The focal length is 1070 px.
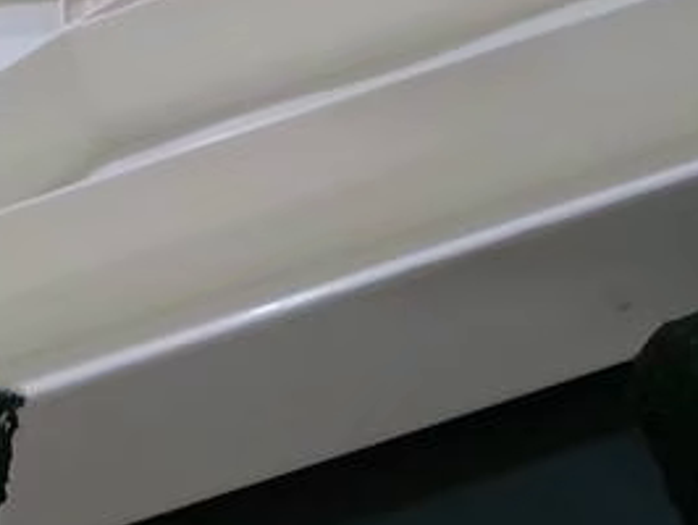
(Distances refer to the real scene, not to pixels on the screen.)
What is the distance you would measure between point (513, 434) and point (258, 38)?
108 millimetres

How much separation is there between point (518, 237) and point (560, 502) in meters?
0.041

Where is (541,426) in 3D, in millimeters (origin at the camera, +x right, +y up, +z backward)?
(29, -25, -164)

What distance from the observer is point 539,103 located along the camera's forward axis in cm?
16.9

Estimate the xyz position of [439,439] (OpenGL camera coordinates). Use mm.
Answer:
(14, -27, -165)

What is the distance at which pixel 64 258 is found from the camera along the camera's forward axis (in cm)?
16.6

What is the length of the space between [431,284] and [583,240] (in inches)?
0.80

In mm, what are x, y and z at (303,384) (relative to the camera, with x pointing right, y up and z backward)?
(-6, -17, -145)

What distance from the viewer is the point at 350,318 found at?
0.140 meters

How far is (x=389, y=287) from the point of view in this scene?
139 millimetres

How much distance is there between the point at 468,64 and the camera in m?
0.164

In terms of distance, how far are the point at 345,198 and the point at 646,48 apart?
5.1 cm

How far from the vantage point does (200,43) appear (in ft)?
0.747

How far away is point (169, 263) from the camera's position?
0.171 m

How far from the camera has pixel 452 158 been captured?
0.562ft

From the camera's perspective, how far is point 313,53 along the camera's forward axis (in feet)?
0.764
